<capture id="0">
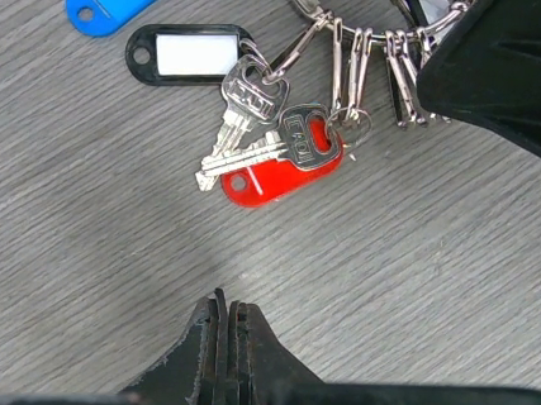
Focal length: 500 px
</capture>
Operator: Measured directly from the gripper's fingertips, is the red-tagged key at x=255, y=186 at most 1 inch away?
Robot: no
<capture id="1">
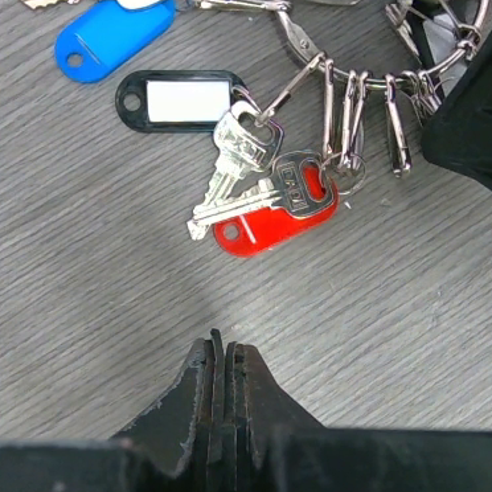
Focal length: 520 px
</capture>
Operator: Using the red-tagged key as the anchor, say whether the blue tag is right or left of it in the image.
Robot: left
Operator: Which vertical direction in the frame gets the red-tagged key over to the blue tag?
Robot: up
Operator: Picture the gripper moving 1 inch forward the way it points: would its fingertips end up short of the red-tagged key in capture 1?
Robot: yes
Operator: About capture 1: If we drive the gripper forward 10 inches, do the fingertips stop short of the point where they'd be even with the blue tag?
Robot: no
